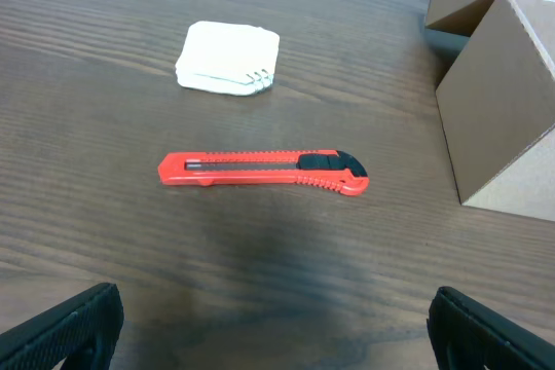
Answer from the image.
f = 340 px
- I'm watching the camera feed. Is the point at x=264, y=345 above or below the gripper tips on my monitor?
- In the photo, the point at x=264, y=345 is below the gripper tips.
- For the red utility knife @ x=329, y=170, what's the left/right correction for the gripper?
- My estimate is 3.9 cm right.
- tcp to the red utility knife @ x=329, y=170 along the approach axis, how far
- Around 15.0 cm to go.
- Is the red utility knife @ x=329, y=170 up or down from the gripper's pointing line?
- The gripper should go down.
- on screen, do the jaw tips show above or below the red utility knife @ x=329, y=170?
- In the image, the jaw tips are below the red utility knife @ x=329, y=170.
